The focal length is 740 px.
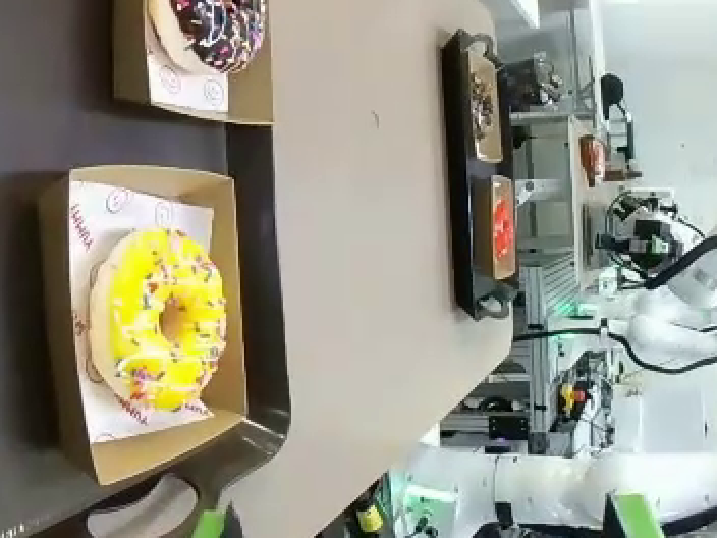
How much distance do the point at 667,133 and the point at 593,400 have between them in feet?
7.109

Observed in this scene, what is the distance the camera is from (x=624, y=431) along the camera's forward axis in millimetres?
2925

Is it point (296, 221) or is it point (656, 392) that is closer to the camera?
point (296, 221)

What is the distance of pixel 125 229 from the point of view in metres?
0.369

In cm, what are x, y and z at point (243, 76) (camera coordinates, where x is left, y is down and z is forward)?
(7.6, -12.5, 46.7)

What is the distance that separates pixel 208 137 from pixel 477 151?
542 millimetres

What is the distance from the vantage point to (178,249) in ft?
1.233

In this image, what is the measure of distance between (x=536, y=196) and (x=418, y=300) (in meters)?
2.189

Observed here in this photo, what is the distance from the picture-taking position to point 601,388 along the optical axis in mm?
2845

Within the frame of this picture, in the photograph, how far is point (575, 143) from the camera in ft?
8.686

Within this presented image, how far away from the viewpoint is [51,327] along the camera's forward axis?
0.333m

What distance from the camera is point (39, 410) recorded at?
12.90 inches

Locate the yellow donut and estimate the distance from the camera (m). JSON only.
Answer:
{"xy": [155, 316], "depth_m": 0.356}

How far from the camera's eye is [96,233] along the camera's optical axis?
35.3 centimetres

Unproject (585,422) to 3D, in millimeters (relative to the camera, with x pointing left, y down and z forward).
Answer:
(-899, 612, 2793)

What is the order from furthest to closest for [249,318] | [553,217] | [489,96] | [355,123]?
[553,217], [489,96], [355,123], [249,318]

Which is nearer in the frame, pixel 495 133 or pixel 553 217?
pixel 495 133

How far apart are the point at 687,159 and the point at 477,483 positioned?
3.730 m
